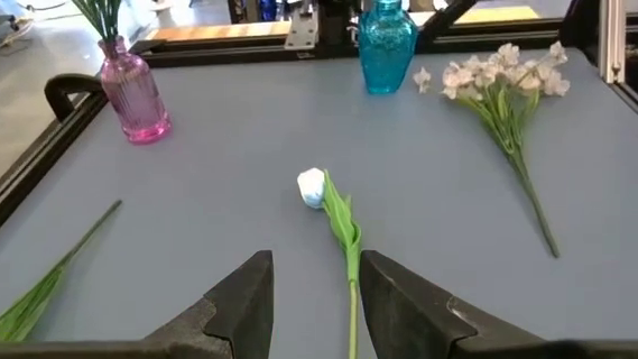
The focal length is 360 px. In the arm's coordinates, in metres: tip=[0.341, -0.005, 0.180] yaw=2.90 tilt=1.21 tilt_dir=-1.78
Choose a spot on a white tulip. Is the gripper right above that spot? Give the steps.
White tulip: pixel (312, 187)
Where the gripper would land: below the picture
Gap right in the picture: about 0.006 m
Gap up in the picture: about 0.211 m
Picture right, in the arm's axes = (cos(yaw), sin(yaw)) = (cos(2.90), sin(2.90)) = (-0.971, 0.239)
Picture up, in the arm's axes = (-sin(yaw), cos(yaw)) = (-0.239, -0.971)
Move = gap right * picture right + gap up * picture up = 0.006 * (-0.971, 0.239) + 0.211 * (-0.239, -0.971) = (-0.056, -0.203) m
Target = tip + move = (0.341, -0.005) + (-0.056, -0.203) = (0.285, -0.208) m
Distance to move = sqrt((-0.056)^2 + (-0.203)^2) = 0.211 m
Lined up (within 0.02 m)? 0.211 >= 0.02, so no
